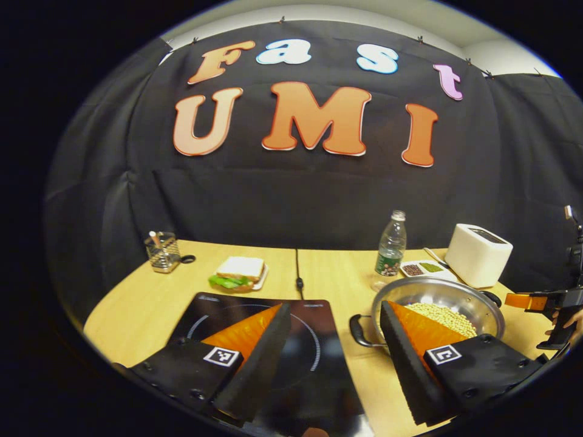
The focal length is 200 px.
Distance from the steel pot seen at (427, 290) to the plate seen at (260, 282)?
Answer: 0.390 m.
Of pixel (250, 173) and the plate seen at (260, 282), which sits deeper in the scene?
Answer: Pixel (250, 173).
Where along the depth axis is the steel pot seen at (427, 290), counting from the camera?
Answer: 0.294 m.
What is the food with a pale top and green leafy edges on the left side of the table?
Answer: A sandwich
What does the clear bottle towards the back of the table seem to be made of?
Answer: Clear plastic
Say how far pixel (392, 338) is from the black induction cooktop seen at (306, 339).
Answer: 0.215 m.
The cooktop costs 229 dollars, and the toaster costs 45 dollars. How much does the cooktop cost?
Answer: The cooktop costs 229 dollars.
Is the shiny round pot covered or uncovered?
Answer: The pot is uncovered, so its contents can be seen.
